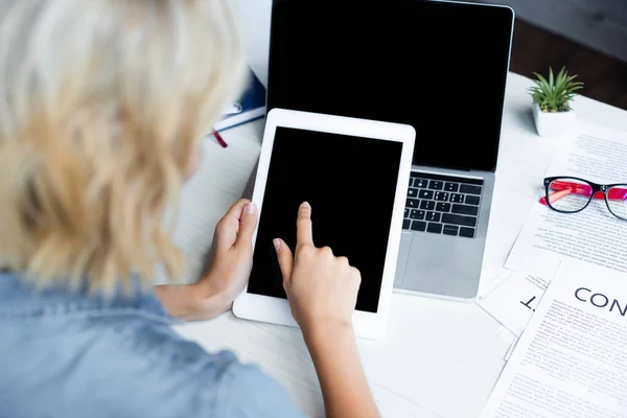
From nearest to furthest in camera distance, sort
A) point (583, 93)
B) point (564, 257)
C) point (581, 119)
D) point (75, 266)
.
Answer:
1. point (75, 266)
2. point (564, 257)
3. point (581, 119)
4. point (583, 93)

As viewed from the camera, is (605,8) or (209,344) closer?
(209,344)

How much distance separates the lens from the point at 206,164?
0.96m

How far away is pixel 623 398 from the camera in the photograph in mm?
693

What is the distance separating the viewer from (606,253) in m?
0.82

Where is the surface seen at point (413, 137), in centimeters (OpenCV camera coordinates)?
(14, -10, 82)

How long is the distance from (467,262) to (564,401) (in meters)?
0.21

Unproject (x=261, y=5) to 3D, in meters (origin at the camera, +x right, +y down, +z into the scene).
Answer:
(-0.10, -0.40, 1.16)

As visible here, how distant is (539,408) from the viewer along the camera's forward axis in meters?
0.70

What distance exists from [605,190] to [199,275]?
0.60 m

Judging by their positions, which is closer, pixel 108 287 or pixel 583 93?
pixel 108 287

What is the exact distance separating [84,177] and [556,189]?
683 mm

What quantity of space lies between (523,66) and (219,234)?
1.60 m

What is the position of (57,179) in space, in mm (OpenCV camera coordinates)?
(-197, -23, 458)

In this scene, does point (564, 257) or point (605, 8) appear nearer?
point (564, 257)

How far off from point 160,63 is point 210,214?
18.3 inches

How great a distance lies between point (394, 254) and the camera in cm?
78

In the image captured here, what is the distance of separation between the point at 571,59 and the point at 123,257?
1989mm

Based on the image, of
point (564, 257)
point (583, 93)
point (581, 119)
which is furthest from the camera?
point (583, 93)

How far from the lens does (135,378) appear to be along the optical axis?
520mm

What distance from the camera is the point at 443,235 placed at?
829 millimetres

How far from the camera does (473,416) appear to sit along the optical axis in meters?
0.70

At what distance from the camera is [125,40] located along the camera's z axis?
0.44 meters
